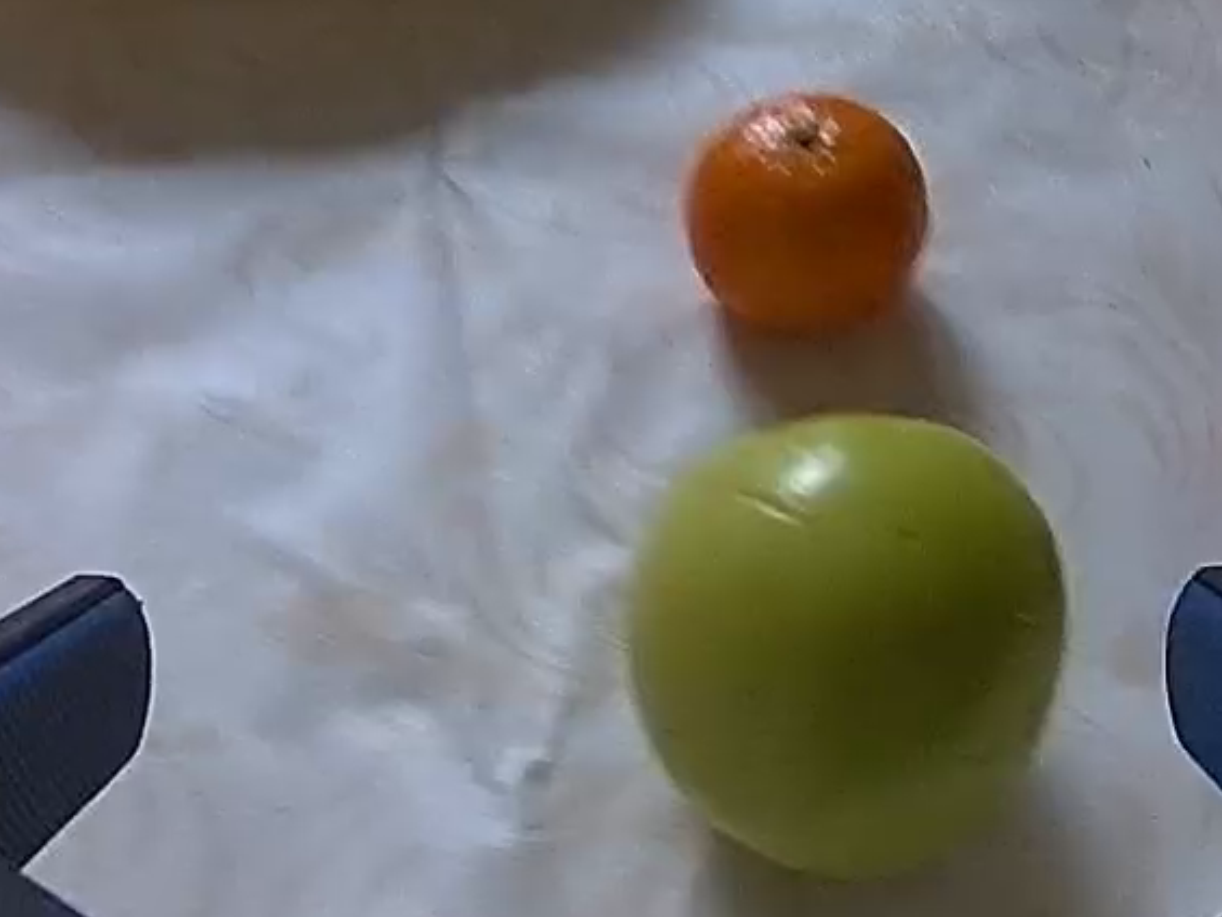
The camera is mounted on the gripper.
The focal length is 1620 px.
The green apple at pixel (851, 589) has a width of 4.5 cm.
From the lens, the green apple at pixel (851, 589) is about 15.6 cm away.
